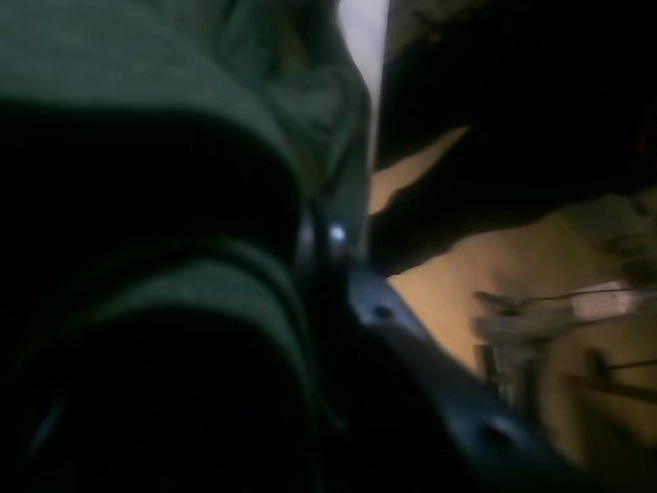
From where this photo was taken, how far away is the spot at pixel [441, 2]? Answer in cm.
Approximately 85.0 centimetres.
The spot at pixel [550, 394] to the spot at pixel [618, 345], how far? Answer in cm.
About 65.4 centimetres.
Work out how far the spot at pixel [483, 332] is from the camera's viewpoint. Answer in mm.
Depth: 2091 millimetres.
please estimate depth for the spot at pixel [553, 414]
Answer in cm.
The depth is 218.3 centimetres.
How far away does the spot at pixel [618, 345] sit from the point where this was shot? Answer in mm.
The spot at pixel [618, 345] sits about 2655 millimetres away.
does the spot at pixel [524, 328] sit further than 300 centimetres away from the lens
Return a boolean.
False
